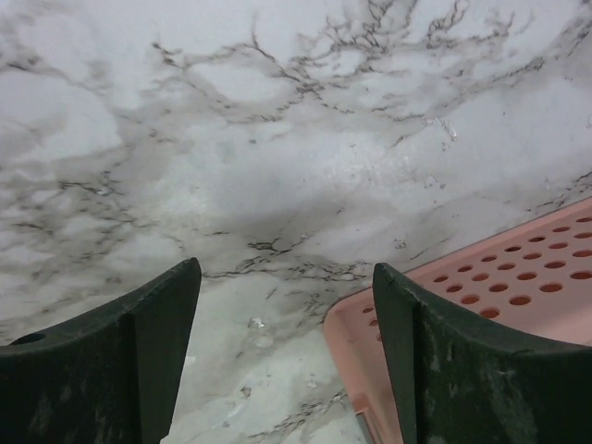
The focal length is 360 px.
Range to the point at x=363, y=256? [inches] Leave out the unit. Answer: 8.5
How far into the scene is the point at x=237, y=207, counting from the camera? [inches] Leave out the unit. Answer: 8.2
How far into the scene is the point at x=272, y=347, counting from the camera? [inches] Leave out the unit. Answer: 8.7
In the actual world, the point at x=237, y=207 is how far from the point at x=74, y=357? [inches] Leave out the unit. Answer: 5.7
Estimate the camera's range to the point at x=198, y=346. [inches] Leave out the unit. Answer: 8.6
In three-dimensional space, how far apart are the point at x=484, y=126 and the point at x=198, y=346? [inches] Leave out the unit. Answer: 8.4
